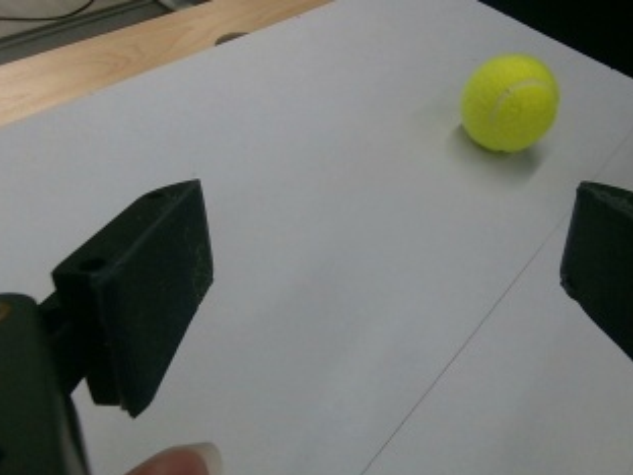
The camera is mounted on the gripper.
How wide should I open the fingers to get around the tennis ball?
6.2 centimetres
